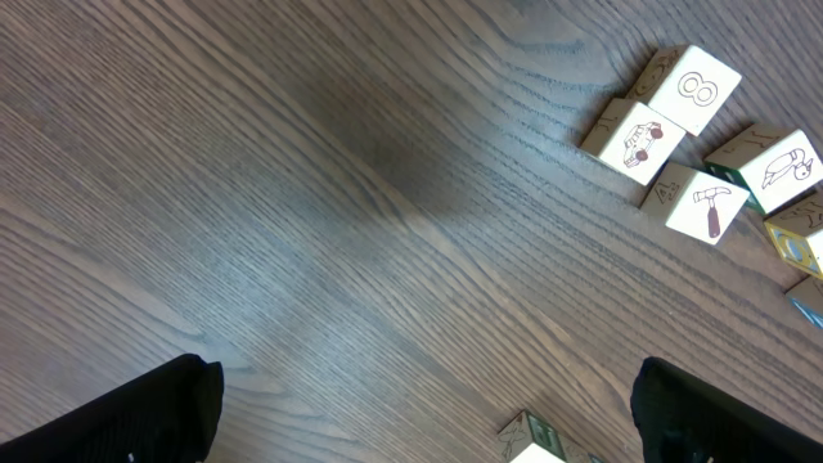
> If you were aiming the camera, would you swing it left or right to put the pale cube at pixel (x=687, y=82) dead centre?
Right.
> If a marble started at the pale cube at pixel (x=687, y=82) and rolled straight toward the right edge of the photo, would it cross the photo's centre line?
No.
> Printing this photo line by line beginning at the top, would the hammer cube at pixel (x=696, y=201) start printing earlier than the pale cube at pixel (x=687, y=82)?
No.
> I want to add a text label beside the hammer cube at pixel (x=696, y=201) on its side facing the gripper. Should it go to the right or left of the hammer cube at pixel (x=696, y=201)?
Left.
